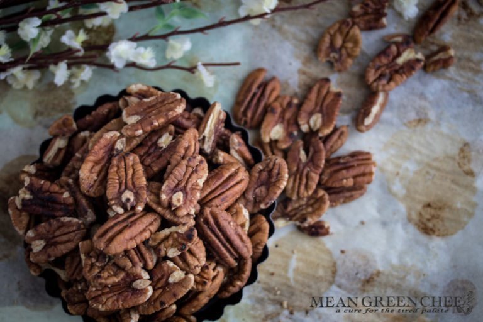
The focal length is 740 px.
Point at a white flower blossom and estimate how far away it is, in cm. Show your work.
Pixel: (121, 52)
Edge pixels: (111, 61), (134, 42)
Size in the image = √((134 − 111)² + (61 − 42)²) = 30 px
True size ≈ 1.7 cm
Depth = focal length × true size ÷ size in the image = 740 × 1.7 ÷ 30 = 41.9 cm
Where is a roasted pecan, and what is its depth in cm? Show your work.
Pixel: (125, 231)
Edge pixels: (94, 244), (159, 218)
Size in the image = √((159 − 94)² + (244 − 218)²) = 70 px
True size ≈ 3.6 cm
Depth = focal length × true size ÷ size in the image = 740 × 3.6 ÷ 70 = 38.1 cm
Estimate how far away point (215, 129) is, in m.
0.404
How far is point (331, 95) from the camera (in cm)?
44.7
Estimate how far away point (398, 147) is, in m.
0.457
